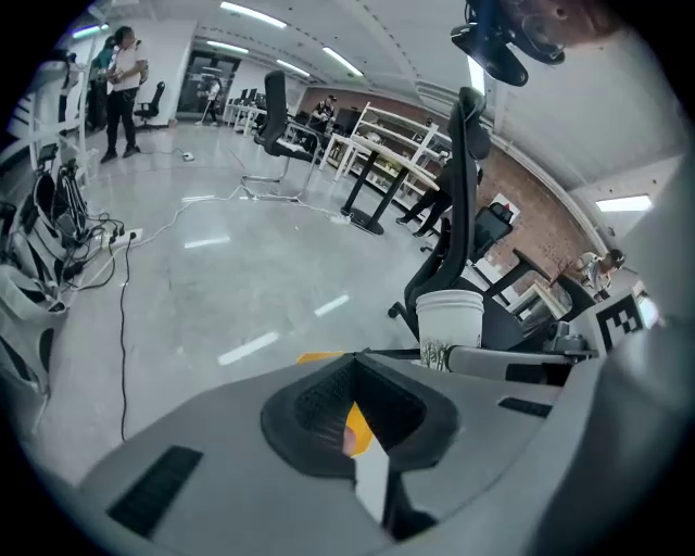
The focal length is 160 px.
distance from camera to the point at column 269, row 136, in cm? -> approximately 92.8 centimeters
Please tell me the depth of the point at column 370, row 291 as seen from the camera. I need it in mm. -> approximately 1023 millimeters
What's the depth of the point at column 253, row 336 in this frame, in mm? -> approximately 530 millimeters
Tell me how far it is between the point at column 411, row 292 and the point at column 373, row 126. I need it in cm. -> approximately 484.7 centimeters
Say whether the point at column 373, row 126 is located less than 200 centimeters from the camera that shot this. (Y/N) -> N
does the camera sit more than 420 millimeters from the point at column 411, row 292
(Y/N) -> Y
